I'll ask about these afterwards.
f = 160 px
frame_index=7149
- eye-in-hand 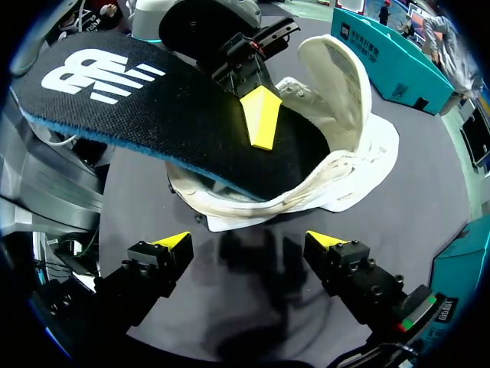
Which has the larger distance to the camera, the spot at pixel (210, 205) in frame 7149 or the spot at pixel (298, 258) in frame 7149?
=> The spot at pixel (298, 258) in frame 7149 is the more distant one.
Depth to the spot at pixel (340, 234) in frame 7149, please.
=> 0.166m, roughly.
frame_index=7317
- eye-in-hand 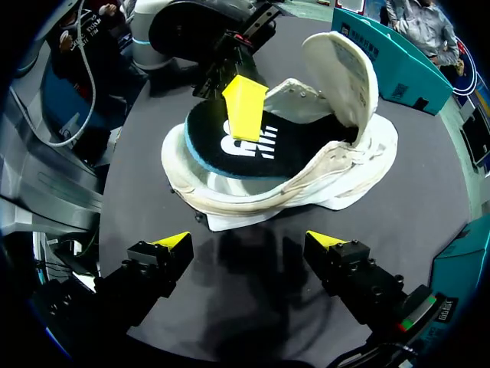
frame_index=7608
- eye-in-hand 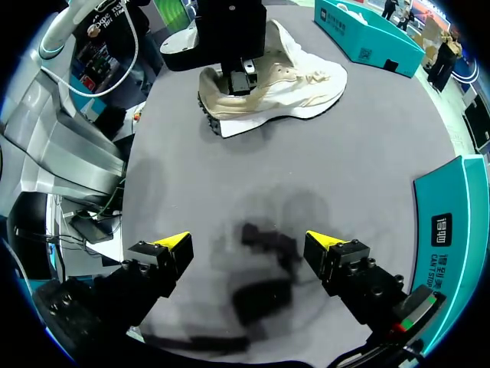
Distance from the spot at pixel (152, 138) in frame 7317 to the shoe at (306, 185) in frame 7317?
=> That's roughly 0.272m.
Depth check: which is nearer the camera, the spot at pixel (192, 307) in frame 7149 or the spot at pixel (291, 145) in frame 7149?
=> The spot at pixel (291, 145) in frame 7149 is the nearer one.
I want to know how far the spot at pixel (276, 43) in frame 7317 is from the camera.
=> Looks like 0.353m.
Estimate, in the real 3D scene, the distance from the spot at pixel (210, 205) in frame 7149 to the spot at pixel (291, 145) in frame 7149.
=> The distance is about 0.076m.
